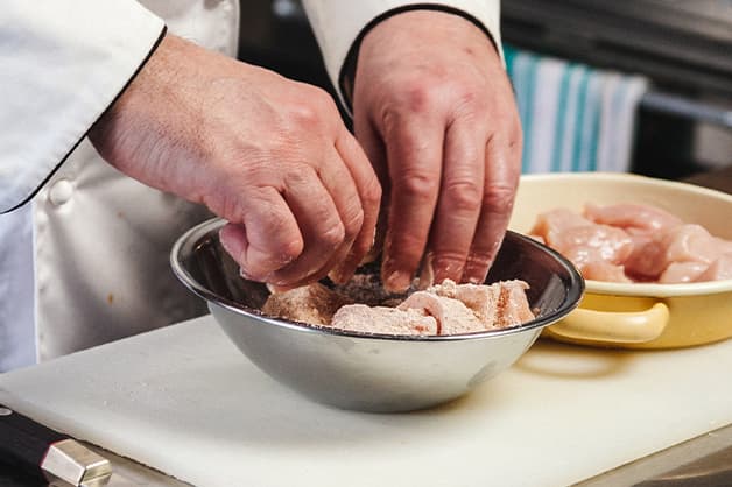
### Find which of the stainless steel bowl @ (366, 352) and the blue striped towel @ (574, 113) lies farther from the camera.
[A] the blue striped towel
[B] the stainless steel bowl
[A] the blue striped towel

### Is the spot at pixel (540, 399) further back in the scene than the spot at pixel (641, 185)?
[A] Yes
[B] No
[B] No

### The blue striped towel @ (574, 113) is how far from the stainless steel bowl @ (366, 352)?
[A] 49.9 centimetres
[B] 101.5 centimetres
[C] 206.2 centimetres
[B] 101.5 centimetres

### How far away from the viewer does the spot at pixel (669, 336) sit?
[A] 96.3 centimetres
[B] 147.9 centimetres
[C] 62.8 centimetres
[A] 96.3 centimetres

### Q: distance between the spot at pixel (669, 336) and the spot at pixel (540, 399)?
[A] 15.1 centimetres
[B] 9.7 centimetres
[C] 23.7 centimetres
[B] 9.7 centimetres

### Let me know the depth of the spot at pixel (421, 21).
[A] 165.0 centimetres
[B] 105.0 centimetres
[B] 105.0 centimetres

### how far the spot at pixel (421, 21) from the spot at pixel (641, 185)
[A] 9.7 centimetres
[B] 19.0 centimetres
[B] 19.0 centimetres

